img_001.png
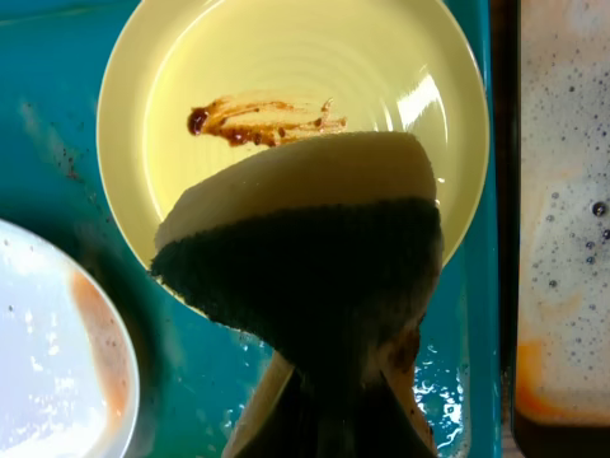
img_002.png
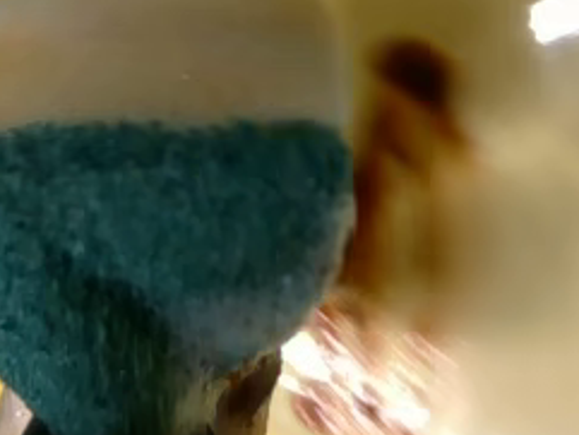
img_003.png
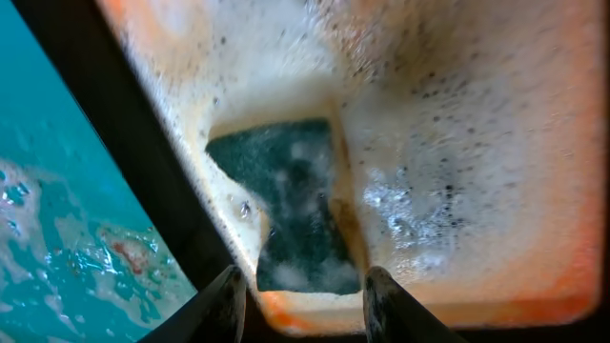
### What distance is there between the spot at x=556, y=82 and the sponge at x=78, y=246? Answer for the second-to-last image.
0.091 m

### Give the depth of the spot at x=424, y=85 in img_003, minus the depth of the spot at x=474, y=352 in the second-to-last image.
-0.032 m

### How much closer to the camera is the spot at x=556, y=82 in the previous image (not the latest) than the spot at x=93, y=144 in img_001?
0.102 m

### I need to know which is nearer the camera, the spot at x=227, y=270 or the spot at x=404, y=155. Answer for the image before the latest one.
The spot at x=227, y=270

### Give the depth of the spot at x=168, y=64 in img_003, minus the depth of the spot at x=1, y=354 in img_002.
0.064 m

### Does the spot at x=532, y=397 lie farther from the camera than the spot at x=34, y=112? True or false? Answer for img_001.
False

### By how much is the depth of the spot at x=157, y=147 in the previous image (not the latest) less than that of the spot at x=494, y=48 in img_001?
0.111 m

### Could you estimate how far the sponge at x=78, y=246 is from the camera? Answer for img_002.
0.067 m

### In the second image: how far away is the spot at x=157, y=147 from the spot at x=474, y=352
0.097 m

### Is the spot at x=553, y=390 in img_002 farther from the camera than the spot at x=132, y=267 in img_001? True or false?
False

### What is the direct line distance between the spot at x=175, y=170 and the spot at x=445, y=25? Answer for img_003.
0.130 m

